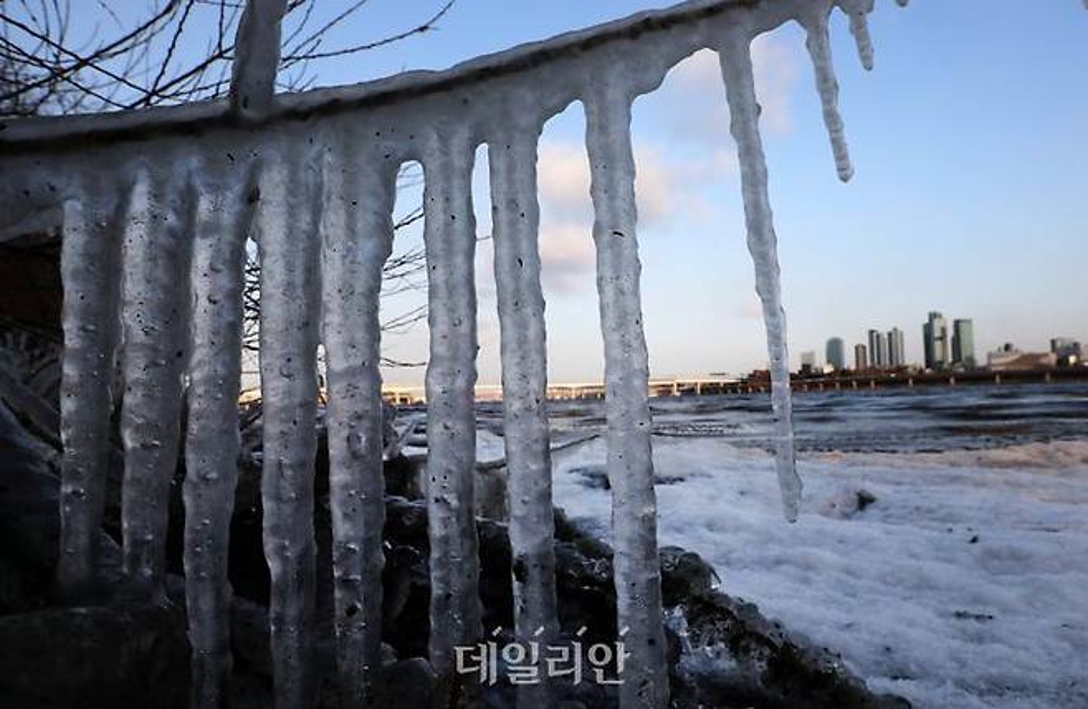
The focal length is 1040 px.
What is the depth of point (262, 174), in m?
0.726
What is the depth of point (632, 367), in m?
0.713
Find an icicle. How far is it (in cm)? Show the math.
Location: (448, 394)
Edge pixels: (448, 131), (448, 686)
Size in the image = 686 - 131 = 555 px
Actual size ≈ 38.4 cm
Depth = focal length × actual size / size in the image = 1040 × 38.4 / 555 = 72.0 cm
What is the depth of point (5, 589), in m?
0.851
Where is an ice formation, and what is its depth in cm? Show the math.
Location: (212, 410)
Edge pixels: (207, 703), (222, 157)
Size in the image = √((222 - 207)² + (703 - 157)²) = 546 px
Actual size ≈ 38.6 cm
Depth = focal length × actual size / size in the image = 1040 × 38.6 / 546 = 73.5 cm
